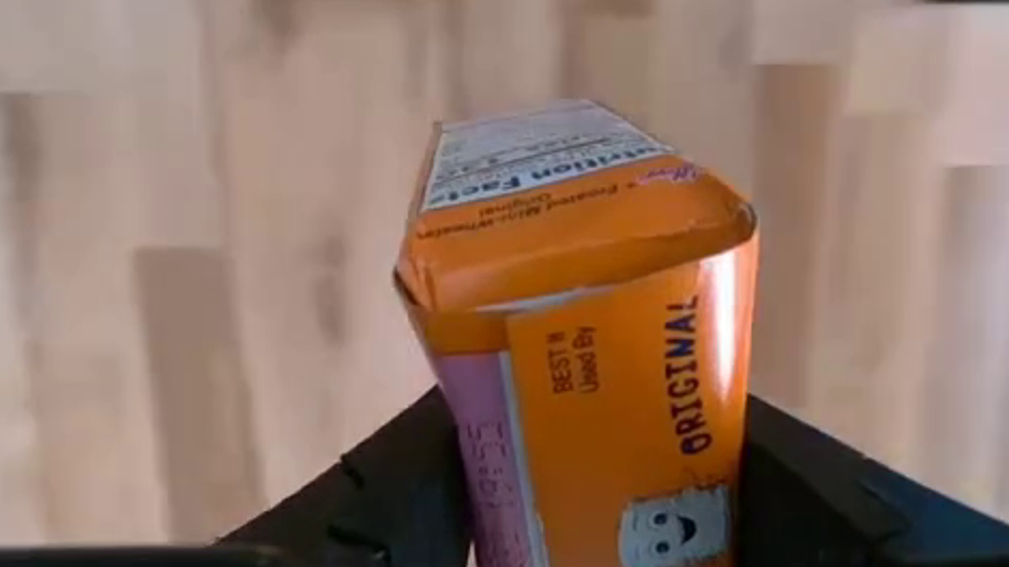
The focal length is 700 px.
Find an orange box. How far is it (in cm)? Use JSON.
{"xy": [580, 260], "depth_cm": 7.0}
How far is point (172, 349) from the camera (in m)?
0.30
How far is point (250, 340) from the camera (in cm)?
30.5
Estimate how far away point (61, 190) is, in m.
0.29
